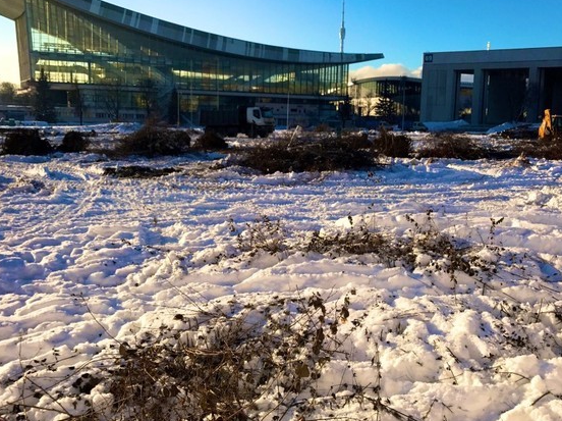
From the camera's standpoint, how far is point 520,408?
2.88 meters

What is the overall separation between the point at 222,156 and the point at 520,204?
13.5 m

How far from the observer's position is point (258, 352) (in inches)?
146

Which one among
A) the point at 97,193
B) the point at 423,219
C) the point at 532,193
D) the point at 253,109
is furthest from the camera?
the point at 253,109

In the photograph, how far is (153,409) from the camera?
10.0ft

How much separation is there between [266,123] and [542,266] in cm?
3430

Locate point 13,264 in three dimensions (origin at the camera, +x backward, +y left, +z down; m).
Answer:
(-5.85, 3.15, 0.64)

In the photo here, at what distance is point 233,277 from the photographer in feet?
17.9

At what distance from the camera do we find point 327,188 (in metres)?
12.3

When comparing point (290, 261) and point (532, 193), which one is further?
point (532, 193)

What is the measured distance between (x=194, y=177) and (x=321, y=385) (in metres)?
11.6

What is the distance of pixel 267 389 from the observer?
330cm

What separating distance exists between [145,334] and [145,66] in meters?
81.1

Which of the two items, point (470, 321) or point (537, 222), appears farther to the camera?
point (537, 222)

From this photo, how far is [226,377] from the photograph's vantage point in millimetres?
3428

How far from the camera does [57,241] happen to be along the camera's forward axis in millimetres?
7070

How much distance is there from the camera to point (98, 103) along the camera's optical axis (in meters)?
74.1

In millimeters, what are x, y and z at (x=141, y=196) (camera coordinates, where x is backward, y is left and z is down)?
(-11203, 3173, -324)

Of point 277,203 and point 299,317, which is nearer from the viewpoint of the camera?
point 299,317

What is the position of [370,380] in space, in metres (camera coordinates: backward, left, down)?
(-3.34, -0.60, 1.15)

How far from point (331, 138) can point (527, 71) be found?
194 ft

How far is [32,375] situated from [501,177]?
516 inches

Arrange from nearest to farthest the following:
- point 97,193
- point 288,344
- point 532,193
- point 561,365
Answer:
1. point 561,365
2. point 288,344
3. point 532,193
4. point 97,193
